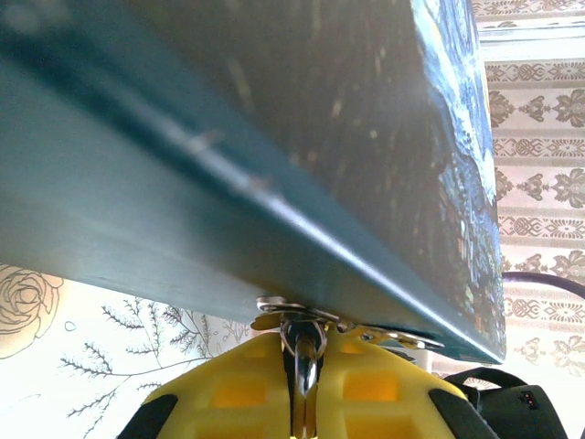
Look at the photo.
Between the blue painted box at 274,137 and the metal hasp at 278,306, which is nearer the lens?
blue painted box

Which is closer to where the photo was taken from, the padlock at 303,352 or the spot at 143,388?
padlock at 303,352

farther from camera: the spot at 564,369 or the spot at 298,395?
spot at 564,369

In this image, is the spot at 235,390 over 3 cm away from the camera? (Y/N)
Y

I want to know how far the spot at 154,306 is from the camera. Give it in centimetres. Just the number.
14.5

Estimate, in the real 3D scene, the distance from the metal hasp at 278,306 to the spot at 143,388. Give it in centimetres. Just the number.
10.0

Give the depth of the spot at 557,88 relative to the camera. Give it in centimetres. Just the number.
62.6

